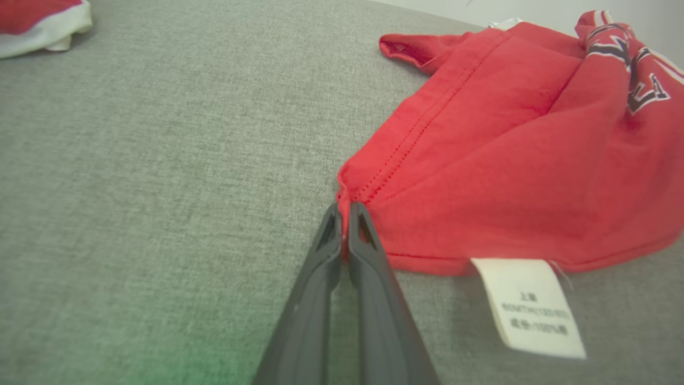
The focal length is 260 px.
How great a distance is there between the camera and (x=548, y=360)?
0.090 m

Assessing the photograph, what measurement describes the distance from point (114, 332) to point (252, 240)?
49 mm

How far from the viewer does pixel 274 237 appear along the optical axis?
0.095 metres

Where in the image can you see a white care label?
(528, 307)

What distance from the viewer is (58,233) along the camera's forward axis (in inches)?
3.32

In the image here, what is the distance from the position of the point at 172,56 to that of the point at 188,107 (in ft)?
0.146

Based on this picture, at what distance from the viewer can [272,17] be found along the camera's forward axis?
0.586 feet

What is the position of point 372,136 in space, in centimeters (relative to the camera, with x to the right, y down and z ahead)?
(1.5, -3.3, 12.6)

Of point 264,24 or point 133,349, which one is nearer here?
point 133,349

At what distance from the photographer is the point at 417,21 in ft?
0.713

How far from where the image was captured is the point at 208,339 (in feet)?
0.256

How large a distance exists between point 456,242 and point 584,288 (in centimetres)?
6.3

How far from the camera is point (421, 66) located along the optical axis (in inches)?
6.24

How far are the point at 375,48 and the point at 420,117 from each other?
0.071 m

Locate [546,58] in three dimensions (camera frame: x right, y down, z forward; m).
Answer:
(0.135, -0.097, 0.164)

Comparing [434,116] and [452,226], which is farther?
[434,116]

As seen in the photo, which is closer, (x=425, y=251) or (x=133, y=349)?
(x=133, y=349)

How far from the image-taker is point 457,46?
0.166m
